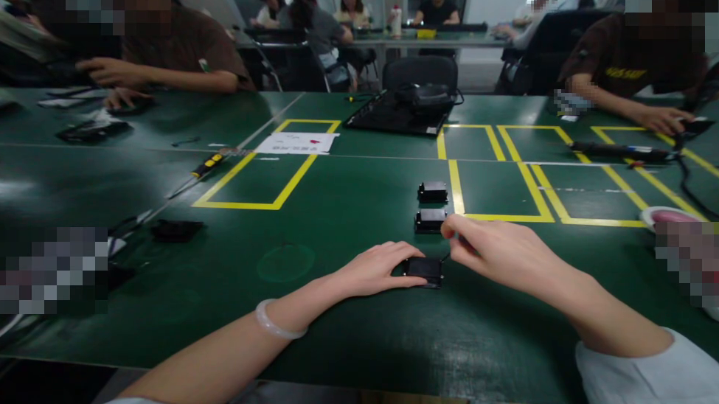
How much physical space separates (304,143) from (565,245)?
0.753 m

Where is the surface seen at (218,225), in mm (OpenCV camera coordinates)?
(-266, 65, 506)

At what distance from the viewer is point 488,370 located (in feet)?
0.695

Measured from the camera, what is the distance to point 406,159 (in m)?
0.647

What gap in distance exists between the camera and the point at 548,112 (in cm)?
91.8

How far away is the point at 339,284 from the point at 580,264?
0.380 meters

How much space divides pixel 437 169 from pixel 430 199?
6.43 inches

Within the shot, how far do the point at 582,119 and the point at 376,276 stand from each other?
1.024 m

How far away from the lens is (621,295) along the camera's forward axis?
9.92 inches

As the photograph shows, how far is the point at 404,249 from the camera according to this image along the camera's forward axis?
32.4 centimetres

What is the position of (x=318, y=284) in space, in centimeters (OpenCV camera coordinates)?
(-4.9, 13.6, 28.6)

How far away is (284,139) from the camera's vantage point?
2.690 ft

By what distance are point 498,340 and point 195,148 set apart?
3.202ft

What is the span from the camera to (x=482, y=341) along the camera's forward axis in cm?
23.7

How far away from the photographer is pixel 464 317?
0.266 metres

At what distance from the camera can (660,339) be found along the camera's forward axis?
5.16 inches

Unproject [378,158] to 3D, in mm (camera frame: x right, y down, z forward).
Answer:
(58, -155, 664)
